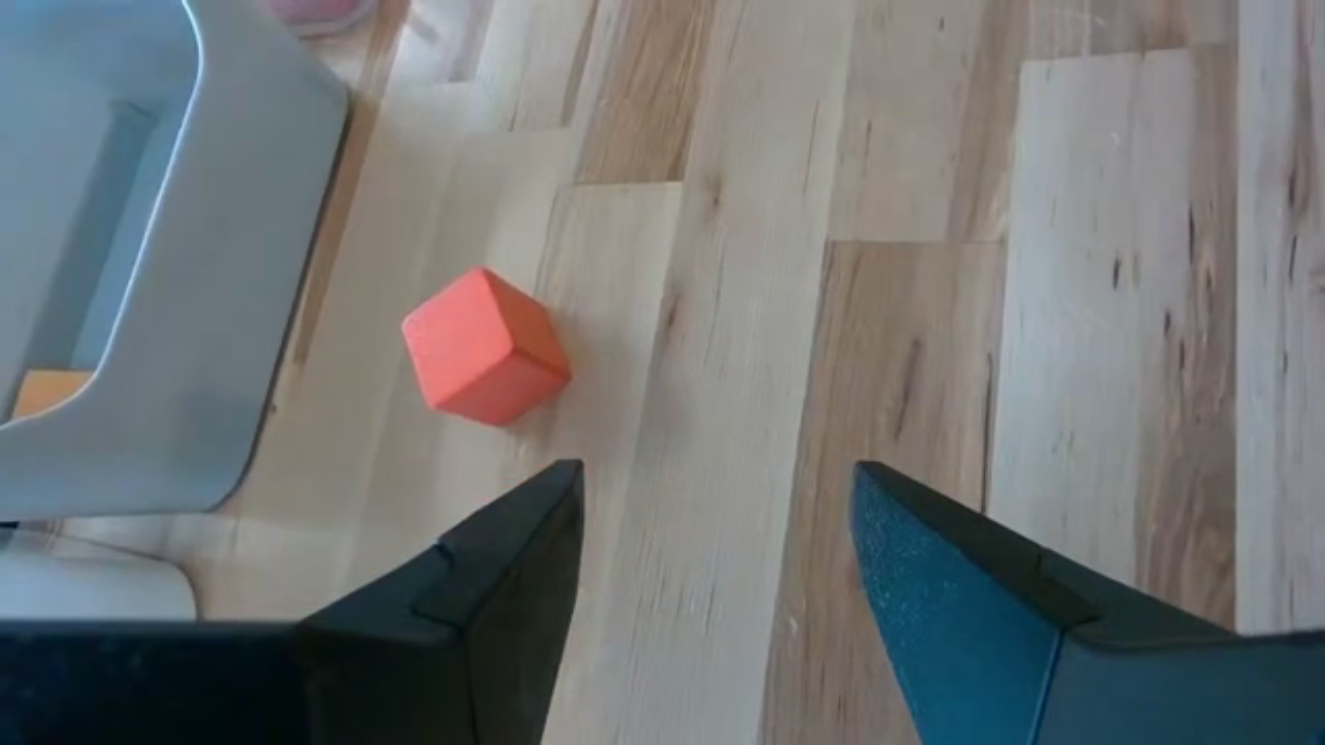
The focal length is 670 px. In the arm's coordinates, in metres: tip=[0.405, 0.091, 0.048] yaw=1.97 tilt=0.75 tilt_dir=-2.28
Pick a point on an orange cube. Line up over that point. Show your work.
Orange cube: pixel (481, 338)
Where the gripper would land: (807, 527)
Offset right in the image: about -0.075 m
Offset up in the image: about 0.048 m
Image right, in the arm's axes = (cos(yaw), sin(yaw)) = (cos(1.97), sin(1.97)) = (-0.389, 0.921)
Image up, in the arm's axes = (-sin(yaw), cos(yaw)) = (-0.921, -0.389)
Move = offset right * image right + offset up * image up = -0.075 * (-0.389, 0.921) + 0.048 * (-0.921, -0.389) = (-0.015, -0.088) m
Target = tip + move = (0.405, 0.091) + (-0.015, -0.088) = (0.390, 0.003) m
Distance to move = sqrt((-0.015)^2 + (-0.088)^2) = 0.089 m
Already lined up (within 0.02 m)? 0.089 >= 0.02, so no
